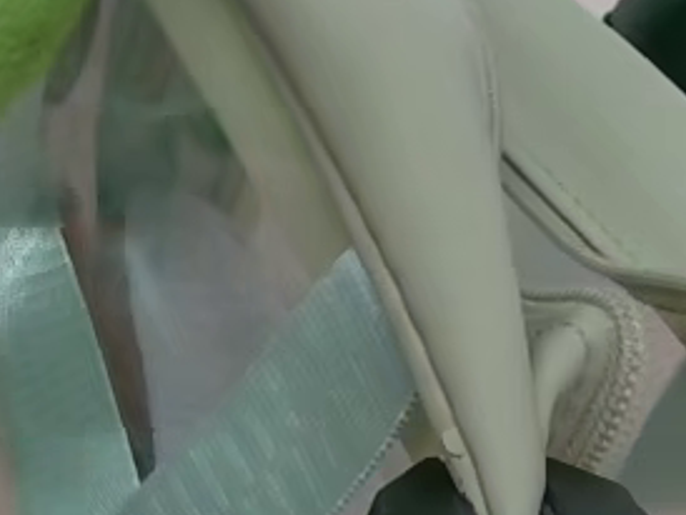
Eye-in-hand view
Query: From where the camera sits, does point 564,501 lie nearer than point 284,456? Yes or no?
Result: Yes
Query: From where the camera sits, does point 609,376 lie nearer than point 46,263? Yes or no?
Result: Yes
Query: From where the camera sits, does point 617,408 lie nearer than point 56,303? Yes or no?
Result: Yes
